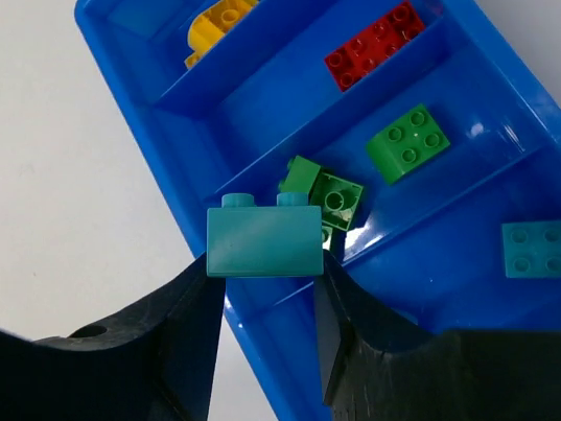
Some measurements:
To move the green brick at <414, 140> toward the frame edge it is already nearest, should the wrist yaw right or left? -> Left.
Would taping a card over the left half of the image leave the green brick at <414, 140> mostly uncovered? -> Yes.
